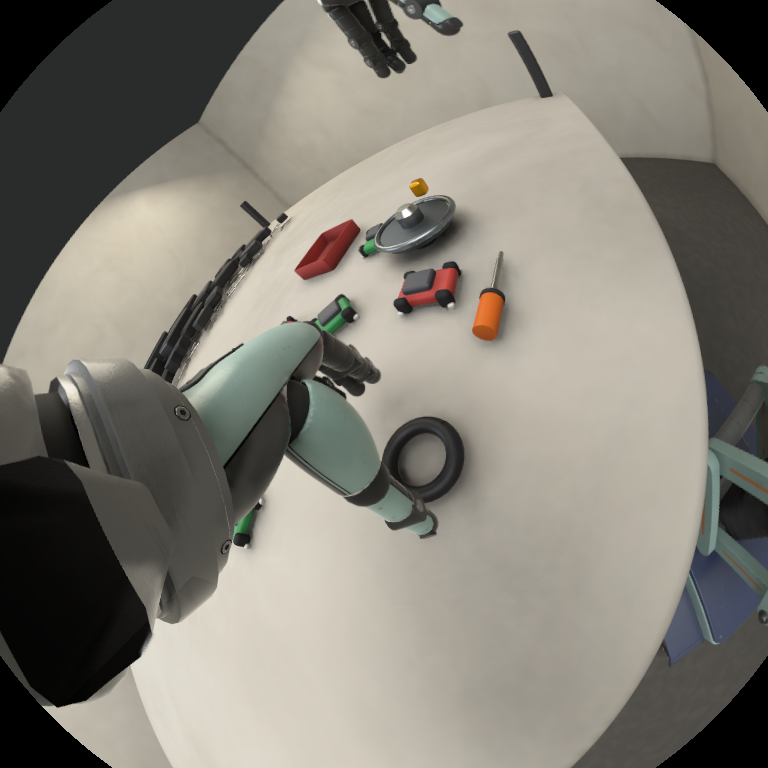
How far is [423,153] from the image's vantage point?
0.66m

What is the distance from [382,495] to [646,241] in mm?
324

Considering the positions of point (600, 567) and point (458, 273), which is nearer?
point (600, 567)

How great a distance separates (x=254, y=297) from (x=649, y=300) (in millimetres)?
899

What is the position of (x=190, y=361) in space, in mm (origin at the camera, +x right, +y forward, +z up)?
(-817, 1002, 95)

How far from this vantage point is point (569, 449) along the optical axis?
154 millimetres

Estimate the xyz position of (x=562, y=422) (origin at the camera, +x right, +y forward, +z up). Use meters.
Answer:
(0.121, 0.165, -0.026)

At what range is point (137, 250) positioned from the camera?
1.73 meters

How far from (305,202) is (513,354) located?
1.59 metres

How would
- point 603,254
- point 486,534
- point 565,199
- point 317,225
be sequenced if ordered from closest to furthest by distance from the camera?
point 486,534, point 603,254, point 565,199, point 317,225

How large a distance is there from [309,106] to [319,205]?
1838 mm

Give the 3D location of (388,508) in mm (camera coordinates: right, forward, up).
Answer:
(2, 115, -54)

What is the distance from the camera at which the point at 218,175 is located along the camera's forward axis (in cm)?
215.3

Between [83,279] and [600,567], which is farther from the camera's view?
[83,279]

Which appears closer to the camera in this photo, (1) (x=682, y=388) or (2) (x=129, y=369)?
(2) (x=129, y=369)

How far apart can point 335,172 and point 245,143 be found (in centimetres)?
117.0

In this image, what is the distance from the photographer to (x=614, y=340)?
0.534ft

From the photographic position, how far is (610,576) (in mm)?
99

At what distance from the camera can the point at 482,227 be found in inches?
12.40

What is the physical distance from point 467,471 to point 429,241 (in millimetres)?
277

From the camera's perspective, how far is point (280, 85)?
1.36 meters

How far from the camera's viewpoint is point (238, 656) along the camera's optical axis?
0.649ft

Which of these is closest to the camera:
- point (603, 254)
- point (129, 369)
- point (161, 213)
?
point (129, 369)
